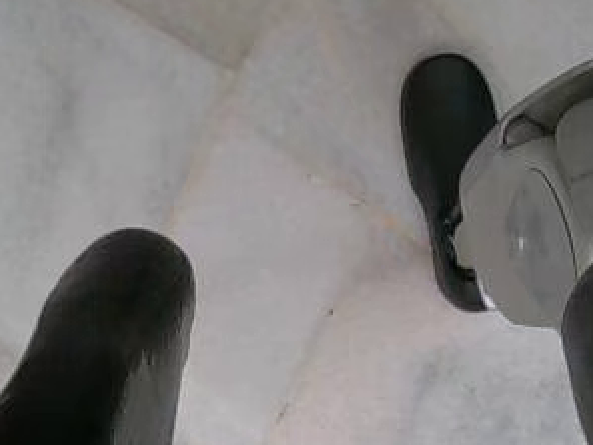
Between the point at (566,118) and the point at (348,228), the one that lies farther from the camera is the point at (348,228).
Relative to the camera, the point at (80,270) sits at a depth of 4 inches.
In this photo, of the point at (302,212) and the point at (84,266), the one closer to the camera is the point at (84,266).
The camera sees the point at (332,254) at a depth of 24 inches.
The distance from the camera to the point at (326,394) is 25 inches.
